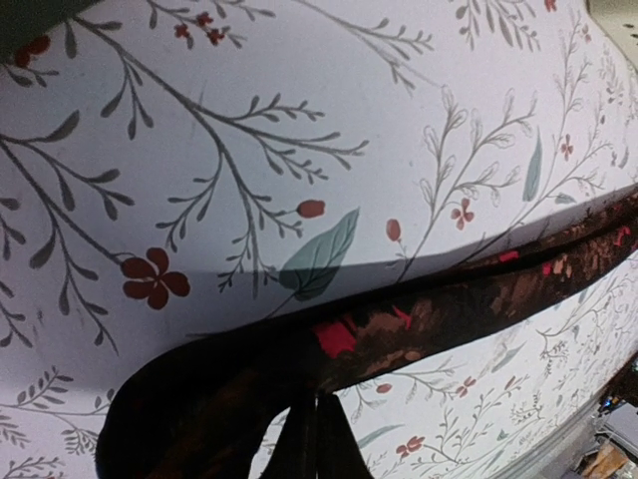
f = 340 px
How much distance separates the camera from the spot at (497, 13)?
10.3 centimeters
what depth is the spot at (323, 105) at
9.0 centimeters
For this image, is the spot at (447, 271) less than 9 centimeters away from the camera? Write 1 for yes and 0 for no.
0
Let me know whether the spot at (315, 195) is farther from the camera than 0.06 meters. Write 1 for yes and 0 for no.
1
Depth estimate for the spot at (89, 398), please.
8.7 centimeters
